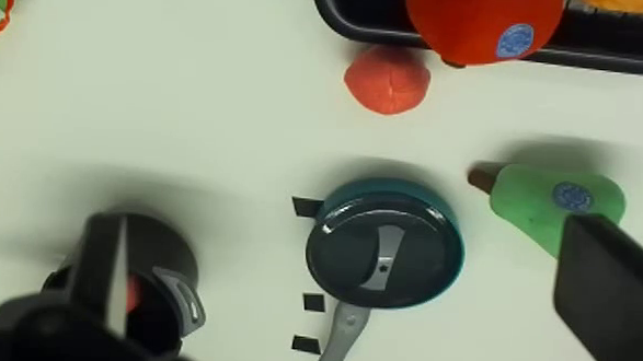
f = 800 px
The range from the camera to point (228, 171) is 63.4 centimetres.
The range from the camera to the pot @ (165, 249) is 63.1 centimetres.
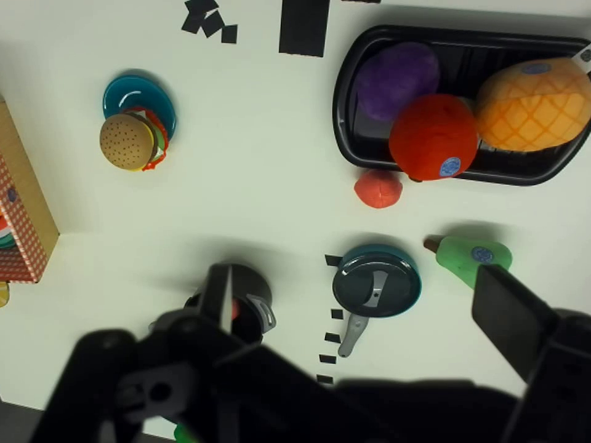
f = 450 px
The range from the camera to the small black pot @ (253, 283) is 63.9 centimetres.
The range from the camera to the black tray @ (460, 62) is 47.2 centimetres.
